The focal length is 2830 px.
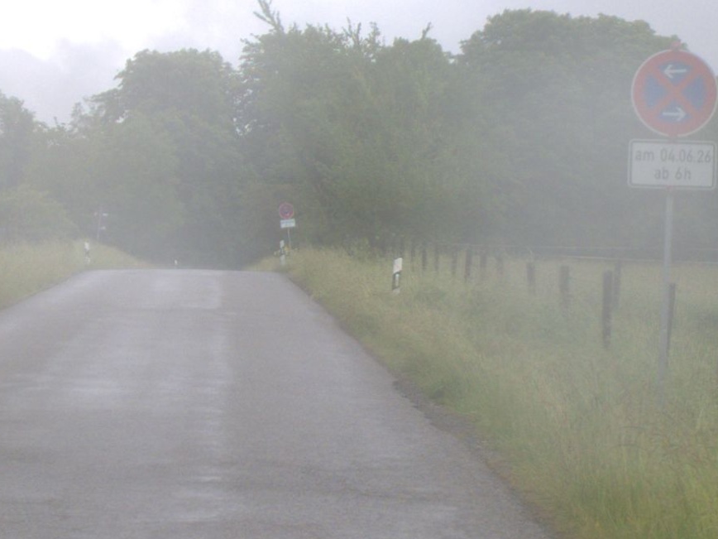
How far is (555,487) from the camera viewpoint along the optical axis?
1736 centimetres

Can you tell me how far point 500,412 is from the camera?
2337 cm

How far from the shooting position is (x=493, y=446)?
65.4 feet

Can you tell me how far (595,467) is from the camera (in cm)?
1635

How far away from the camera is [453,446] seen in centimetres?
1932

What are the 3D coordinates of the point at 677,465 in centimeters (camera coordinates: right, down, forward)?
(143, 88, 1280)

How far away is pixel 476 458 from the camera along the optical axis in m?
18.7

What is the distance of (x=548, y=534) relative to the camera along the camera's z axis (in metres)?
14.7

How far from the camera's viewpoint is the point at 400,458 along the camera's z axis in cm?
1829

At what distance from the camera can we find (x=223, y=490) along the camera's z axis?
1590 cm
